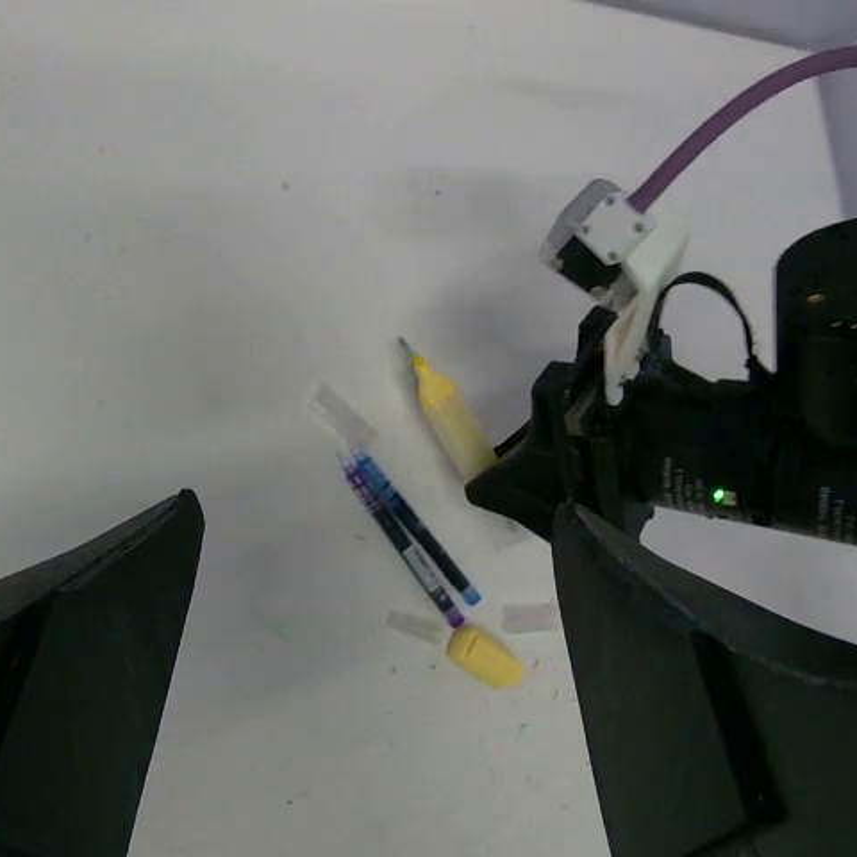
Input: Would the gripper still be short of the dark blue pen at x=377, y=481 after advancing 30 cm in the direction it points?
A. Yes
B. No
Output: B
